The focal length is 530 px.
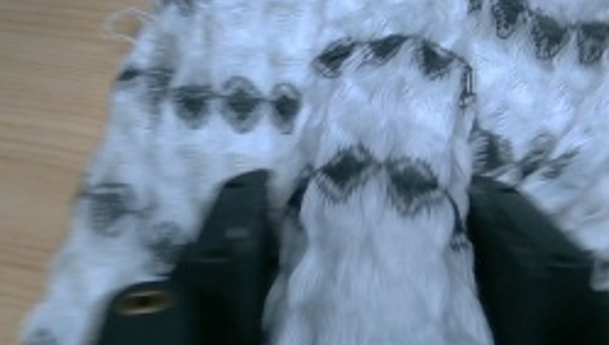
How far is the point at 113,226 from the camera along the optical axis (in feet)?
0.319

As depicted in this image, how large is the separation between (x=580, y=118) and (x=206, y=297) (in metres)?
0.082

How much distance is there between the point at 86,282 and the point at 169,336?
0.037 meters

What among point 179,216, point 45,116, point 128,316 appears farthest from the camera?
point 45,116

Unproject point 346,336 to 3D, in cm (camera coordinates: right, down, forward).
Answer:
(0.5, 2.1, 6.6)

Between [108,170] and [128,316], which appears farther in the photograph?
[108,170]

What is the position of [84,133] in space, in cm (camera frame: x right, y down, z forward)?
(-5.2, -0.9, 12.7)

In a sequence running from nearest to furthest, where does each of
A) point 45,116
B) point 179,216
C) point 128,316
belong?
point 128,316, point 179,216, point 45,116

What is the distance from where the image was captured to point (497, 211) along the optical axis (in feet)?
0.274

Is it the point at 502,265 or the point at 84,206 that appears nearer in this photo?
the point at 502,265

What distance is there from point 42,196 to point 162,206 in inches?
1.54

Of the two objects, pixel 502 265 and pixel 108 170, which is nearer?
pixel 502 265

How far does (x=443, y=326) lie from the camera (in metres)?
0.068

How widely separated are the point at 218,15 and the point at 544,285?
3.86 inches

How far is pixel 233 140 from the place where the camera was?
0.110 metres

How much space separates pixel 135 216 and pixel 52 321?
0.022 meters

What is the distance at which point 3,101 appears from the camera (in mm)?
138

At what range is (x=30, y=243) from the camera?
0.115 metres

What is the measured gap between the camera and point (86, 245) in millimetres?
95

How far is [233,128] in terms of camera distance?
0.111m

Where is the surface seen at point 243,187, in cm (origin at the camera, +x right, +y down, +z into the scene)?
(-1.1, 0.3, 9.4)

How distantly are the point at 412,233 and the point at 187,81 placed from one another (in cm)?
6.7

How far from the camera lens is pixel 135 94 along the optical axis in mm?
120
